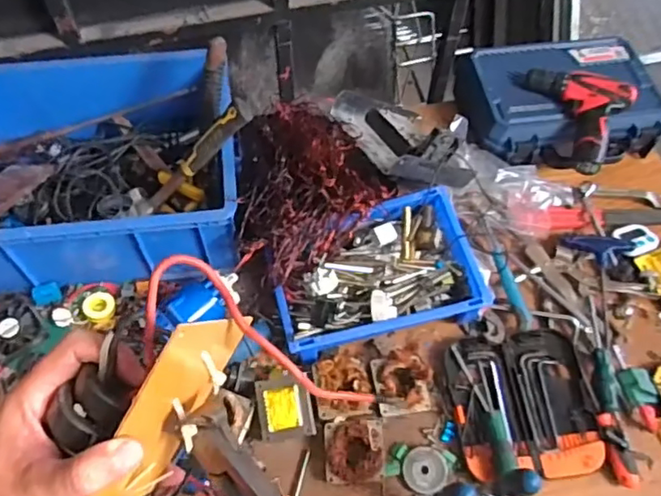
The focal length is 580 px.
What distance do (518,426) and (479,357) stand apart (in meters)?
0.114

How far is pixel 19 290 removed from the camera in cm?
91.1

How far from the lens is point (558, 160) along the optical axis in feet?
3.471

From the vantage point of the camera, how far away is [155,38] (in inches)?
41.55

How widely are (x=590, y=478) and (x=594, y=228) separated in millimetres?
427

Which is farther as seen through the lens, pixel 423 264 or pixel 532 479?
pixel 423 264

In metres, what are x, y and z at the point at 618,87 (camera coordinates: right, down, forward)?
(0.513, -0.286, 1.027)

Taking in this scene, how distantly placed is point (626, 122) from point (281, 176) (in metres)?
0.667

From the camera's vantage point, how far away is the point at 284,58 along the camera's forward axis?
1.160m

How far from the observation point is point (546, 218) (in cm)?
102.4

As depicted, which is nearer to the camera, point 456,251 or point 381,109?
point 456,251

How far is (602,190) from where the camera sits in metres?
1.118

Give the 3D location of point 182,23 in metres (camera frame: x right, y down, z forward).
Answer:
(-0.270, -0.411, 1.053)

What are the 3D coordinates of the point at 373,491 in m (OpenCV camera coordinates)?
(0.060, 0.342, 0.811)

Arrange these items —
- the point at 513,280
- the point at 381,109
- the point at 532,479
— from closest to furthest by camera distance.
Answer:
the point at 532,479
the point at 513,280
the point at 381,109

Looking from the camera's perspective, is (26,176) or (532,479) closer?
(532,479)

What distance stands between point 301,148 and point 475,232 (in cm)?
34.0

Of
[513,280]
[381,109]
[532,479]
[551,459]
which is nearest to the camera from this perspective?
[532,479]

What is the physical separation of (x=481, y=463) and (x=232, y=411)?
36.1 centimetres

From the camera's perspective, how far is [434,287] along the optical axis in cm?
88.3

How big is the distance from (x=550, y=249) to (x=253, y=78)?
83.1cm

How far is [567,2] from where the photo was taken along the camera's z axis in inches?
68.57

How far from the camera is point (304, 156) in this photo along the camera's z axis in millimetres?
865
